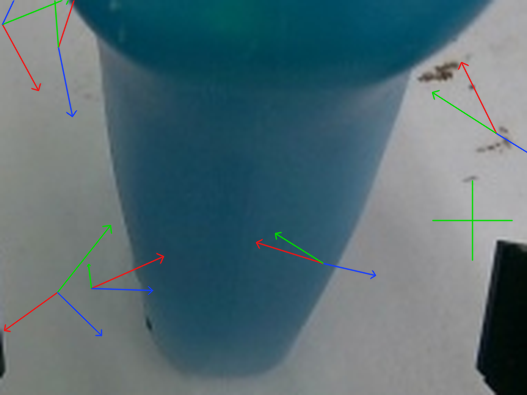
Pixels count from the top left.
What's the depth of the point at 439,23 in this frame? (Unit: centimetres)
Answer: It's about 5.2 centimeters away.
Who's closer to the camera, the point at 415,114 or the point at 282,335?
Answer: I'd say the point at 282,335.
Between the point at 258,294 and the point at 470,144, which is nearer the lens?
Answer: The point at 258,294.
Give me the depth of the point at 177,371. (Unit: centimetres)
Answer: Roughly 18.0 centimeters.
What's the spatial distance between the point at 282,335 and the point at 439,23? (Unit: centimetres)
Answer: I get 9.8 centimeters.
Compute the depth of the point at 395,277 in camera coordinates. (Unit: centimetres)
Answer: About 20.0 centimeters from the camera.
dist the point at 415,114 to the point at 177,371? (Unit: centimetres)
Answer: About 12.4 centimeters apart.
